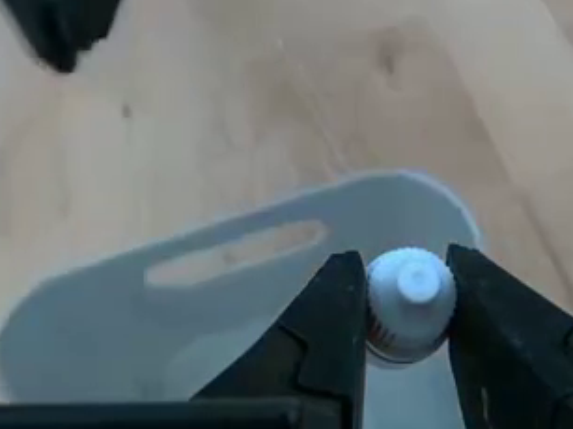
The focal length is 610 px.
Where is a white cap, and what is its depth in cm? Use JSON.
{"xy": [409, 278], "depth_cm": 8.8}
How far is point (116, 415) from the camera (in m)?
0.04
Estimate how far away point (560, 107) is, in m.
0.23
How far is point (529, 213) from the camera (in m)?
0.22
